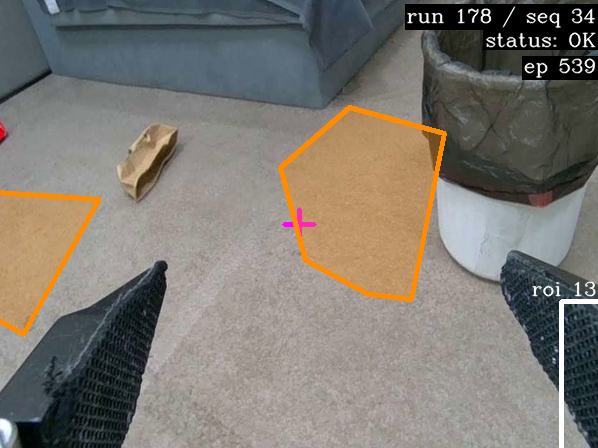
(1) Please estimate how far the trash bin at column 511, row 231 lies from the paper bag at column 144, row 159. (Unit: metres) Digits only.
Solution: 0.854
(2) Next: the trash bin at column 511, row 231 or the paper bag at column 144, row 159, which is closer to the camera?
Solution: trash bin
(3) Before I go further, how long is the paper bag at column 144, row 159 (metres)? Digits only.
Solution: 0.189
